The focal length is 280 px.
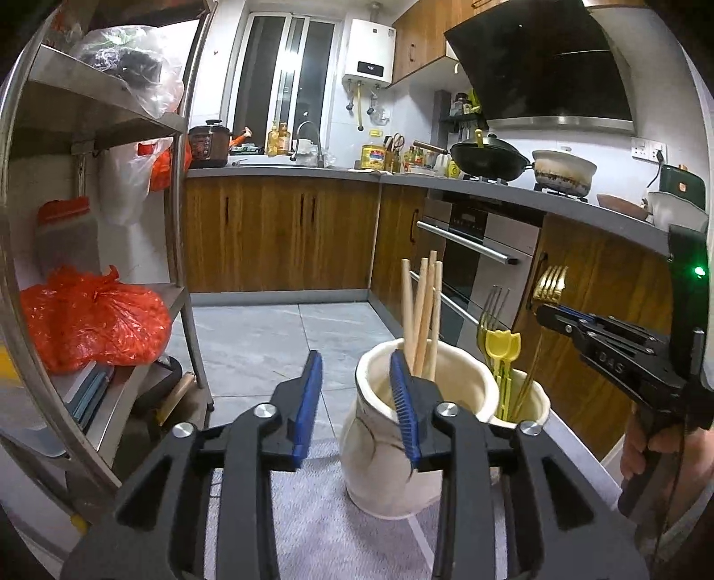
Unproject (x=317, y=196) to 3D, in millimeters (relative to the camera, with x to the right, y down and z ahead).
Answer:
(-189, -519, 1405)

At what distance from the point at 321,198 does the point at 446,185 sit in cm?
75.3

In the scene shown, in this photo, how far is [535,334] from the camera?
57.4cm

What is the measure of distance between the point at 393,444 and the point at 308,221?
142.6cm

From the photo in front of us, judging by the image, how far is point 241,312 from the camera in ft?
4.843

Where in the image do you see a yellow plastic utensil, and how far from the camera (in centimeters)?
(502, 348), 20.8 centimeters

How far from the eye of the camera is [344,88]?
5.336 ft

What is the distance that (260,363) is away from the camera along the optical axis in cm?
110.2

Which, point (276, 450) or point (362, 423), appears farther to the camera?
point (362, 423)

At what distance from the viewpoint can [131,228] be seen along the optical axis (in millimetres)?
826

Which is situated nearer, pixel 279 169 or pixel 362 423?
pixel 362 423

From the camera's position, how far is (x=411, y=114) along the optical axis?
5.296 feet

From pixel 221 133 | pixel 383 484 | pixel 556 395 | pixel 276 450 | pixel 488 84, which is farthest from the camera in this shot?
pixel 221 133

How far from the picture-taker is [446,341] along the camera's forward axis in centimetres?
95.7

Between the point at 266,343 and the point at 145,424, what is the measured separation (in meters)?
0.794

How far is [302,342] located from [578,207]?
1204 mm

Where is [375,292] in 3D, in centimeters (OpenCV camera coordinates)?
(13.3, -0.2, 162.7)

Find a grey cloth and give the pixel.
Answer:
[313,536]

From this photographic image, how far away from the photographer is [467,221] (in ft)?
2.700
